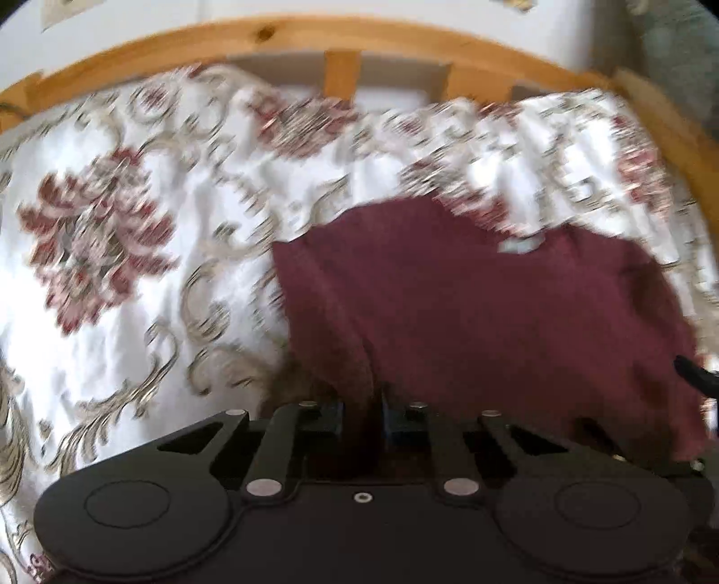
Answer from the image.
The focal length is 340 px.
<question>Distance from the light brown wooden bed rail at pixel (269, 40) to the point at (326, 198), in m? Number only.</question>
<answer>0.258</answer>
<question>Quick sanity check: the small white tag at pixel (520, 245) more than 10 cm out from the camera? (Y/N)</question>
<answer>Y</answer>
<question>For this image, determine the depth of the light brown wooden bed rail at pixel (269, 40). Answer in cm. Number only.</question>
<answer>32.5</answer>
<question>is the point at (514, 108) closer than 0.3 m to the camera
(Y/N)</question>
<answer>N</answer>
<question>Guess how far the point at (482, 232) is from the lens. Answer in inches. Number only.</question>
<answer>12.0</answer>
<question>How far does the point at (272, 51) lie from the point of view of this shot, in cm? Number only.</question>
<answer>34.7</answer>
